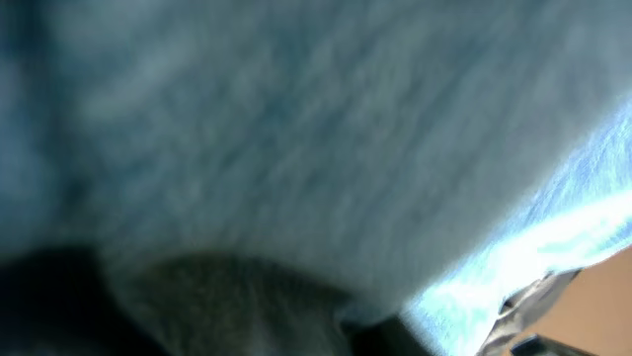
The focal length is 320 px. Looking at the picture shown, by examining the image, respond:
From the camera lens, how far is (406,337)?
0.06 meters
